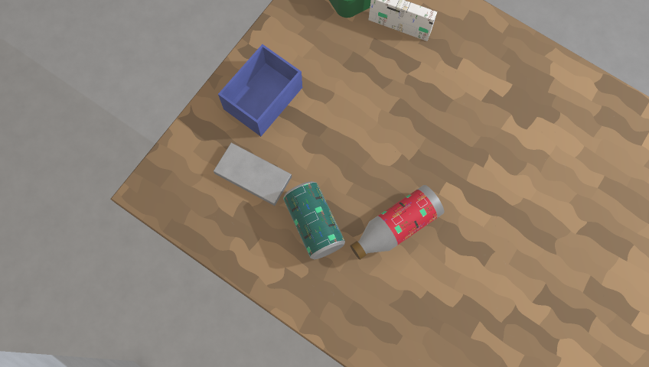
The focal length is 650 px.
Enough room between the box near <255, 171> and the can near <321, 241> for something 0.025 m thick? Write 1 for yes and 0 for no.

0

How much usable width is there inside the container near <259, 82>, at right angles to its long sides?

0.082 m

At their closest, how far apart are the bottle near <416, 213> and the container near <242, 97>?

0.258 m

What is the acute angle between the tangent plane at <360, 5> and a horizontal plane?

90°

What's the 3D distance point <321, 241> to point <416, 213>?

0.169 m

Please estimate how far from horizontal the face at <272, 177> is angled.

0°

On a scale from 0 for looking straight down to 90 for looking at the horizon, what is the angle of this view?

16°

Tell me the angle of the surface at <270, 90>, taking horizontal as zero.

0°

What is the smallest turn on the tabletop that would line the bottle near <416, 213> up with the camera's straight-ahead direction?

55°

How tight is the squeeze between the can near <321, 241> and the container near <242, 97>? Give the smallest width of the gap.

0.131 m

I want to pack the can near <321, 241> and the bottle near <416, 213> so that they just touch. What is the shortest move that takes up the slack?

0.010 m

